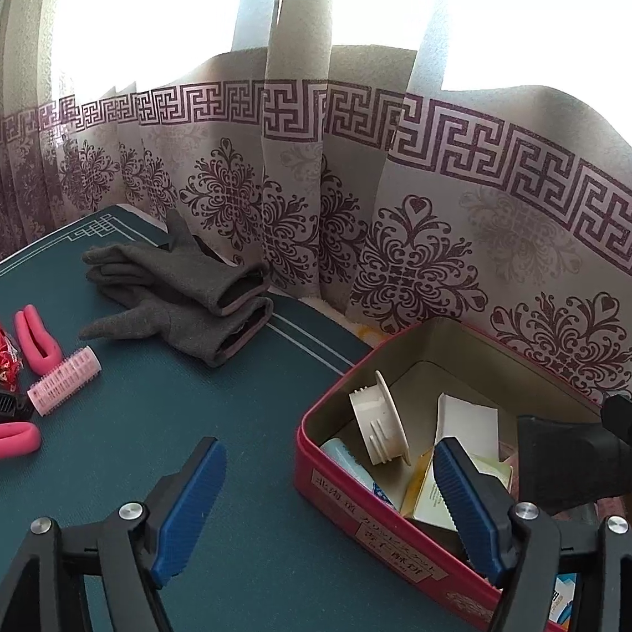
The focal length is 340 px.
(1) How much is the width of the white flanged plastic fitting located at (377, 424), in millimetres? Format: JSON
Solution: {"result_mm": 25}
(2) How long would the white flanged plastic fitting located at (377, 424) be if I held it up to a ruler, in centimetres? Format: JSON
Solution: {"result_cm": 4.9}
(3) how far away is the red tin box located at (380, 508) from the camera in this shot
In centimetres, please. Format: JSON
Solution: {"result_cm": 14.8}
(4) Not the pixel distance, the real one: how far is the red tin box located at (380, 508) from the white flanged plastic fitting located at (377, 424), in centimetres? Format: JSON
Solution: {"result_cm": 5.9}
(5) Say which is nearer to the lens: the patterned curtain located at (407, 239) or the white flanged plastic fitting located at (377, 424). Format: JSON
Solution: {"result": "white flanged plastic fitting"}
